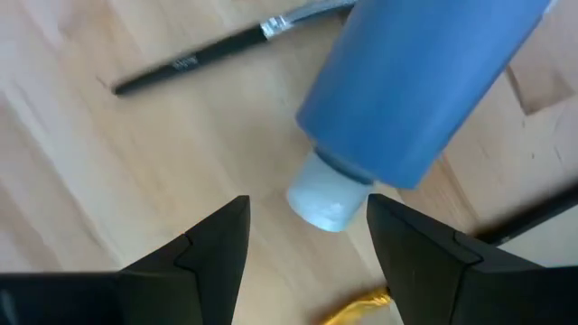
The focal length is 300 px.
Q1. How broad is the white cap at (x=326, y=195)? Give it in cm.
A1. 2.6 cm

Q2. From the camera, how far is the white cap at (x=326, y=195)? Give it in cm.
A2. 10.8 cm

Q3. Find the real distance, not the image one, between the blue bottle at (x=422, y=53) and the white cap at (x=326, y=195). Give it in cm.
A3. 5.5 cm

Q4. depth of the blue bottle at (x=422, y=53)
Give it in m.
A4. 0.081 m

